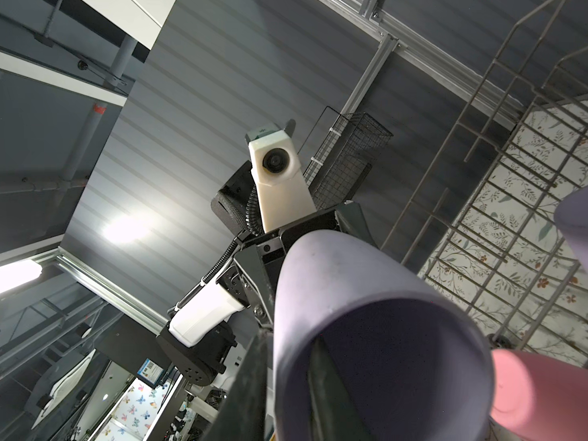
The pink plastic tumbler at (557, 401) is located 26.9cm from the end effector's fingertips.
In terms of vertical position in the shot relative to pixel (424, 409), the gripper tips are further up.
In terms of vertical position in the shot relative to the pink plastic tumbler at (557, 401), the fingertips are further up.
